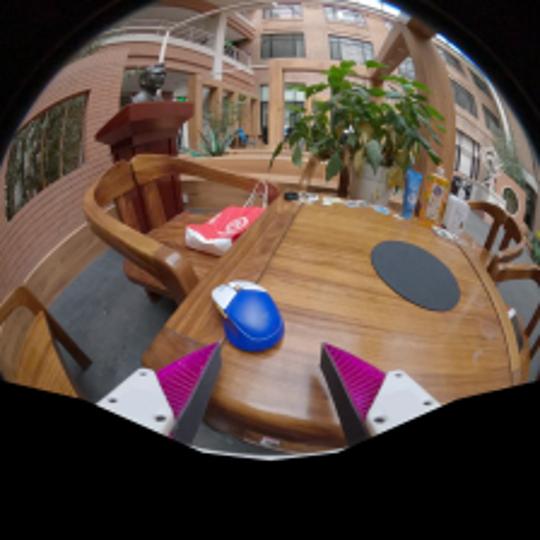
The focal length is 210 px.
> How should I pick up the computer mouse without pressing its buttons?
Grip it gently by its sides
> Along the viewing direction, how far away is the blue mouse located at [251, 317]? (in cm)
approximately 21.7 centimeters
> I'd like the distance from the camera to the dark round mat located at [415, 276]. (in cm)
approximately 32.1 centimeters
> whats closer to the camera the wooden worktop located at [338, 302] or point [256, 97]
the wooden worktop located at [338, 302]
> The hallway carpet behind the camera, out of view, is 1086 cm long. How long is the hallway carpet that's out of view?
1086 cm
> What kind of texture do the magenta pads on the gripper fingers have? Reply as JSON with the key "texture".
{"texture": "ridged"}
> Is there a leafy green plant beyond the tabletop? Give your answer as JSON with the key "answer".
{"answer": "yes"}
